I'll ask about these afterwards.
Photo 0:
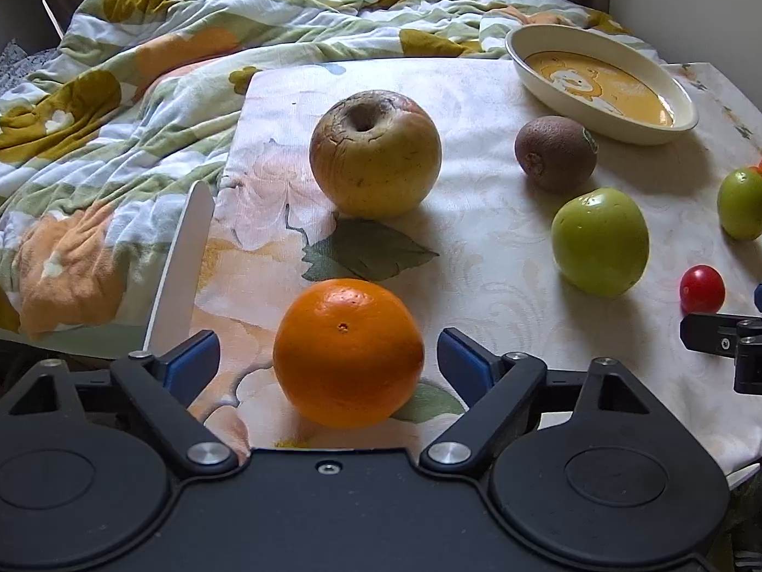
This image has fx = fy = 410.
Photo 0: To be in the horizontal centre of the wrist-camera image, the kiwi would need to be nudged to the left.
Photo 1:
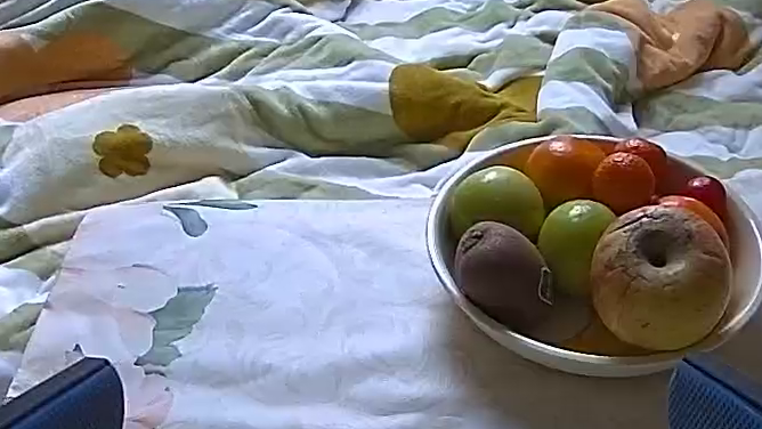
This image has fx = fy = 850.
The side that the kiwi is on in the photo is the right.
